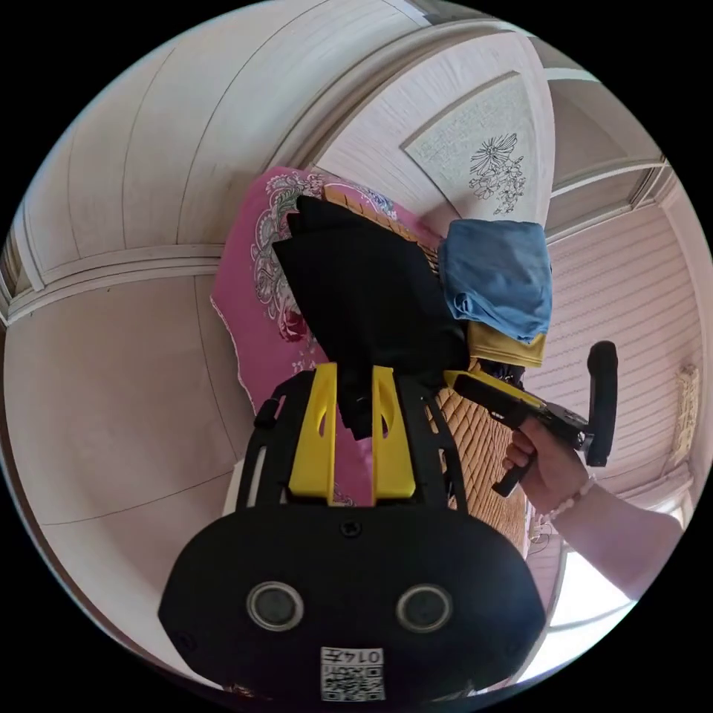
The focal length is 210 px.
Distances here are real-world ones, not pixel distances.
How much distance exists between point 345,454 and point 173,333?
701mm

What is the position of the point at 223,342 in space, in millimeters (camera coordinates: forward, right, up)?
(664, -489, 78)

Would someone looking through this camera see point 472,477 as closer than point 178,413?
Yes

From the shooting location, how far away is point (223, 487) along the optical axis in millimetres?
527

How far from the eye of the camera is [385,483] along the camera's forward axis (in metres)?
0.06

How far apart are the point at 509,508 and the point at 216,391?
1.16m

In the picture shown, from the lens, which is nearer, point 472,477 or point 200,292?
point 472,477

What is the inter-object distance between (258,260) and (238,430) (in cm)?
55.9

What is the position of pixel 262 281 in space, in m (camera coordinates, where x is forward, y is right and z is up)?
(0.321, -0.166, 0.141)

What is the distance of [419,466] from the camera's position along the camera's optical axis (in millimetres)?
67

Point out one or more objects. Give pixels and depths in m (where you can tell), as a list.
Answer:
- pink flowered sheet (260, 296): 0.335 m
- black pants (365, 296)

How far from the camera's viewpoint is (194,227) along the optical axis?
0.48 meters

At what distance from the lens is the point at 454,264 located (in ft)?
1.50

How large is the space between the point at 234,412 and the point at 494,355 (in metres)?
0.80

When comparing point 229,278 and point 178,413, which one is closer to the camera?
point 229,278

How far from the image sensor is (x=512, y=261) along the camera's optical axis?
41.1cm

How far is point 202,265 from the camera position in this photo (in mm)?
624

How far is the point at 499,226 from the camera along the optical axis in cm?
41.9
